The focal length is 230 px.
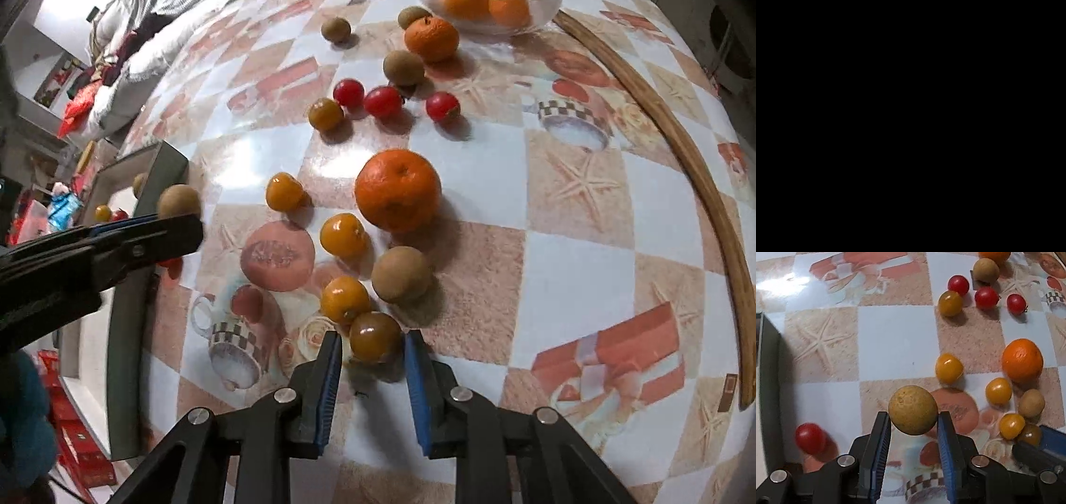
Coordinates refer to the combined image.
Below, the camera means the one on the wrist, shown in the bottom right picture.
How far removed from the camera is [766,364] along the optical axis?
5.35 inches

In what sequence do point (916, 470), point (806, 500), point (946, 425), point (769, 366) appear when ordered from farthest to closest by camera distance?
1. point (916, 470)
2. point (769, 366)
3. point (946, 425)
4. point (806, 500)

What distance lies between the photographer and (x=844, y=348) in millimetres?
173

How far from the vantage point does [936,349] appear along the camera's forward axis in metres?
0.18

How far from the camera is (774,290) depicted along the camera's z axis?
17.0cm

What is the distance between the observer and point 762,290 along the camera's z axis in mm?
168

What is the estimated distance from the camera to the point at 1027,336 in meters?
0.20

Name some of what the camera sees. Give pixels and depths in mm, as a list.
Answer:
- checkered desk (839, 264): 184 mm
- longan (913, 410): 110 mm

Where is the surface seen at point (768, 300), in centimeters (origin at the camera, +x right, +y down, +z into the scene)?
(-13.2, -6.8, 16.8)

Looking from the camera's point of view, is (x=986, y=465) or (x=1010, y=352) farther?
(x=1010, y=352)

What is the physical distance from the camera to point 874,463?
0.250ft

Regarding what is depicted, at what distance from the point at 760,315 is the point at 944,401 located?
15.6 cm

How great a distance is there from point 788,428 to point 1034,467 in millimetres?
191

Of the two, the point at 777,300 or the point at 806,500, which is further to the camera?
the point at 777,300

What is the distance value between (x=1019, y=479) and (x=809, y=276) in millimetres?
216

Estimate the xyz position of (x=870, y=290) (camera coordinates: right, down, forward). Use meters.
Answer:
(-0.036, -0.077, 0.185)

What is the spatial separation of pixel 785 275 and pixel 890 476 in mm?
201

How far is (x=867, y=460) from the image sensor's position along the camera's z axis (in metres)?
0.08
